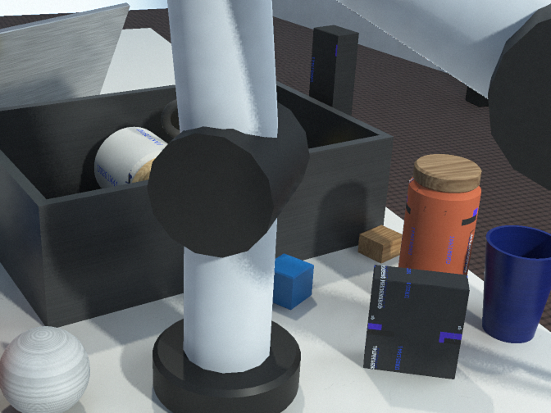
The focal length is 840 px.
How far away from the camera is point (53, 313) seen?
28.71 inches

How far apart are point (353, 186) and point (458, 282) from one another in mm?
227

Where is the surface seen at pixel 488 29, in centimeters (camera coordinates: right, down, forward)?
(10.5, -8.8, 41.5)

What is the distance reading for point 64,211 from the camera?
0.697 metres

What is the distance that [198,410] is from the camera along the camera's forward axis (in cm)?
62.0

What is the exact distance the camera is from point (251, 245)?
56.3 cm

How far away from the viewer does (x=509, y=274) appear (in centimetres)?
72.0

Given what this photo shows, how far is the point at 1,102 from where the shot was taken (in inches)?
41.66

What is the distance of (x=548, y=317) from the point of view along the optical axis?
7.106ft

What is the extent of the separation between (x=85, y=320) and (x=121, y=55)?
920mm

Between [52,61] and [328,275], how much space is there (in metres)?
0.494

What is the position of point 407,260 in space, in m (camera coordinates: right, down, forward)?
(0.120, 0.050, 0.765)

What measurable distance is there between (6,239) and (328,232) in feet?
1.061

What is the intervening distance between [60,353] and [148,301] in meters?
0.185

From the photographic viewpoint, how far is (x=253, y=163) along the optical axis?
21.19 inches

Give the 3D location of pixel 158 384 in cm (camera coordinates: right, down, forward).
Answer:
(-9.0, 13.7, 64.2)

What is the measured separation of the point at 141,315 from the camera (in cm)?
76.1
